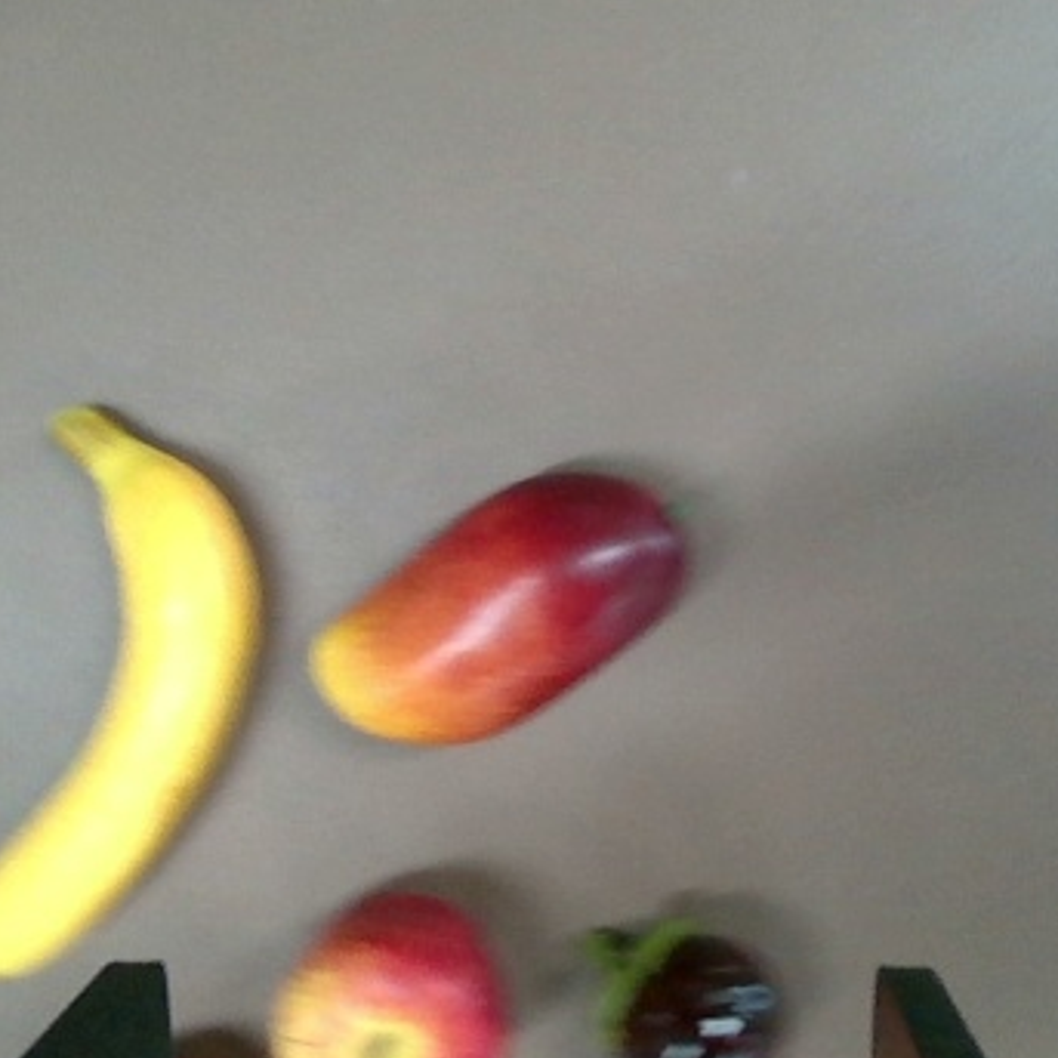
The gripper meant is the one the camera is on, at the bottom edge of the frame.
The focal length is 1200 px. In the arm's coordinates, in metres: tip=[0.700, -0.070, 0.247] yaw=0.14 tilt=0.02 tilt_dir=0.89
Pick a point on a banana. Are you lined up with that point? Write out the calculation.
Banana: pixel (97, 834)
Spot straight below the gripper: (555, 706)
Error right in the image ≈ -0.147 m
Error up in the image ≈ -0.033 m
Image right, in the arm's axes = (cos(yaw), sin(yaw)) = (cos(0.14), sin(0.14)) = (0.990, 0.140)
Image up, in the arm's axes = (-sin(yaw), cos(yaw)) = (-0.140, 0.990)
Move = error right × image right + error up × image up = -0.147 × (0.990, 0.140) + (-0.033) × (-0.140, 0.990) = (-0.141, -0.053) m
Target = tip + move = (0.700, -0.070) + (-0.141, -0.053) = (0.559, -0.123) m
Length of the move = √((-0.141)² + (-0.053)²) = 0.151 m
Lined up (within 0.02 m)? 0.151 ≥ 0.02, so no
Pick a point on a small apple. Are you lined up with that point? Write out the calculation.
Small apple: pixel (390, 1019)
Spot straight below the gripper: (555, 706)
Error right in the image ≈ -0.050 m
Error up in the image ≈ -0.084 m
Image right, in the arm's axes = (cos(yaw), sin(yaw)) = (cos(0.14), sin(0.14)) = (0.990, 0.140)
Image up, in the arm's axes = (-sin(yaw), cos(yaw)) = (-0.140, 0.990)
Move = error right × image right + error up × image up = -0.050 × (0.990, 0.140) + (-0.084) × (-0.140, 0.990) = (-0.038, -0.090) m
Target = tip + move = (0.700, -0.070) + (-0.038, -0.090) = (0.662, -0.160) m
Length of the move = √((-0.038)² + (-0.090)²) = 0.098 m
Lined up (within 0.02 m)? 0.098 ≥ 0.02, so no
